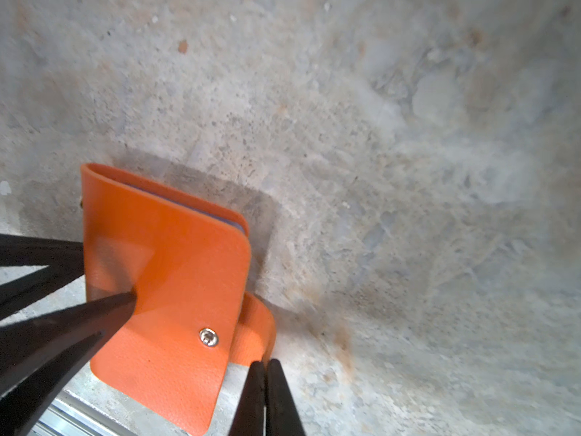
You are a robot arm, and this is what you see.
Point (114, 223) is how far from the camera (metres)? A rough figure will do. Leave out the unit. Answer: 0.09
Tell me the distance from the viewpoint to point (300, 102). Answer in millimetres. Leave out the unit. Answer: 83
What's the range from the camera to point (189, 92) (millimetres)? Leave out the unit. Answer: 86
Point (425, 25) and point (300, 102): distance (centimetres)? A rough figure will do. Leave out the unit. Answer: 4
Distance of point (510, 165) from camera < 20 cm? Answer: Yes
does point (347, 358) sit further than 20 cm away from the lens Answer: No
